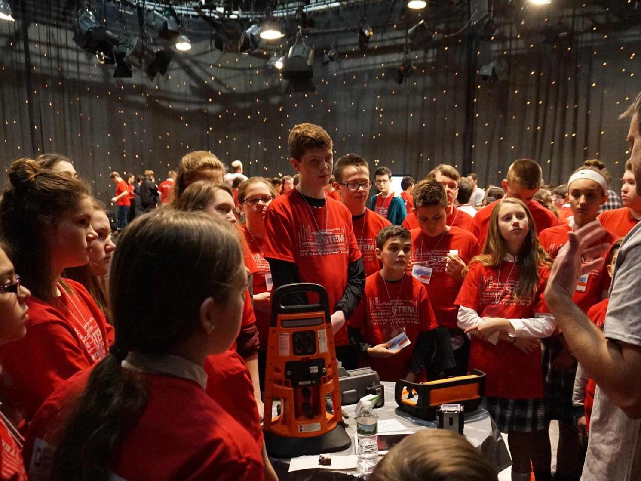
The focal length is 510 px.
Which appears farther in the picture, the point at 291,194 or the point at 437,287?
the point at 437,287

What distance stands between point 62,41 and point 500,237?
12.8 metres

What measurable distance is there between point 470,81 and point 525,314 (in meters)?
8.89

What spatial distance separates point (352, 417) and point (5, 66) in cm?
1293

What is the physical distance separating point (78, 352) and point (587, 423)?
2.20m

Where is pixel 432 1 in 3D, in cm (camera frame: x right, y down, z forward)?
(188, -399, 841)

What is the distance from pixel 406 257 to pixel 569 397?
1.20 meters

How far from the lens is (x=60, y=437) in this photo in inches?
34.4

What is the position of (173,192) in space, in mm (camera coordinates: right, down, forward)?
(-743, -246, 2673)

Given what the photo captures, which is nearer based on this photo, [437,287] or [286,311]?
[286,311]

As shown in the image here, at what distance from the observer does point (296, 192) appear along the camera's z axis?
8.54 feet

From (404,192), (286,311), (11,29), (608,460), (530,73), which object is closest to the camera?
(608,460)

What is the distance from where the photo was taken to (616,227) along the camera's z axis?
10.0 feet

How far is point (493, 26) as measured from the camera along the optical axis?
9.47 metres

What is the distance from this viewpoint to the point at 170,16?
470 inches

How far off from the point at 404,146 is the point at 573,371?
29.9 feet

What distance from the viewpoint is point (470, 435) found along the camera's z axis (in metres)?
1.78

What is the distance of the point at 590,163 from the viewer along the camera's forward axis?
167 inches

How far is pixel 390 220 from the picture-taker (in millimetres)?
5040

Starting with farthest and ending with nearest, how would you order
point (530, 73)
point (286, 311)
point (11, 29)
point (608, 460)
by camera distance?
point (11, 29) > point (530, 73) > point (286, 311) > point (608, 460)

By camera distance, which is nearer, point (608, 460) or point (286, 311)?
point (608, 460)

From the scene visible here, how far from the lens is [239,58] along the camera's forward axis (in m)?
13.7

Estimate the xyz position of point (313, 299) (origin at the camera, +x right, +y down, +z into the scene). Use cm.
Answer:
(-3, 29, 249)
